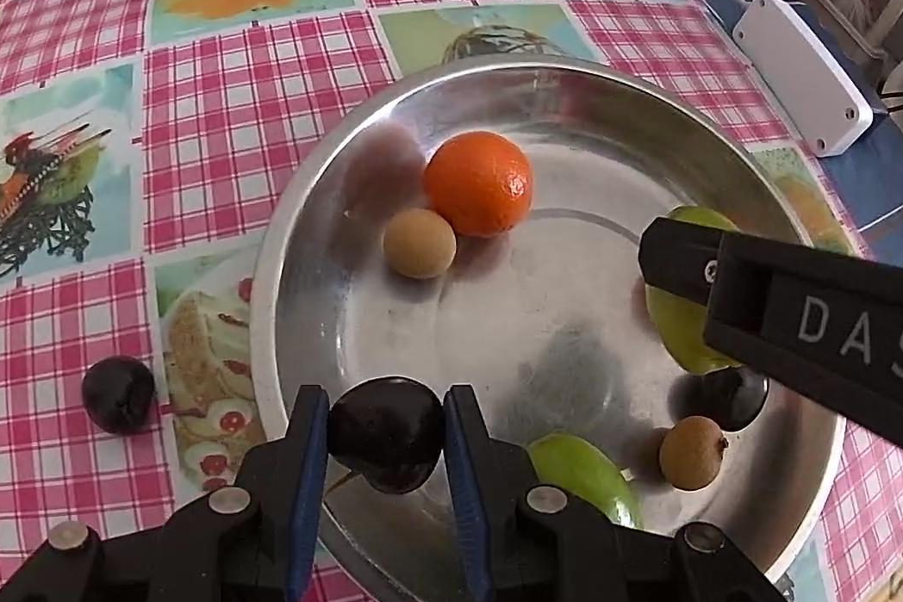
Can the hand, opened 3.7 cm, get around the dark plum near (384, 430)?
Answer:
yes
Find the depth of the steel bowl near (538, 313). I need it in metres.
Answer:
0.194
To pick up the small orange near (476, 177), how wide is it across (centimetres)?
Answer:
3.9
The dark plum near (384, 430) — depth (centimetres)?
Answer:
11.2
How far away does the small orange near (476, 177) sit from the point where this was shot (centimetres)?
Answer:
18.0
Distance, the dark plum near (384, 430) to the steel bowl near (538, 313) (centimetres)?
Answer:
10.3
